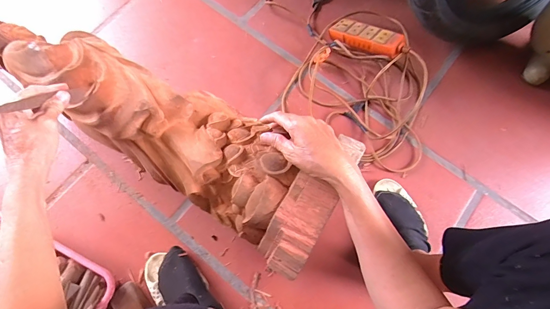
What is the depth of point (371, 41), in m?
0.742
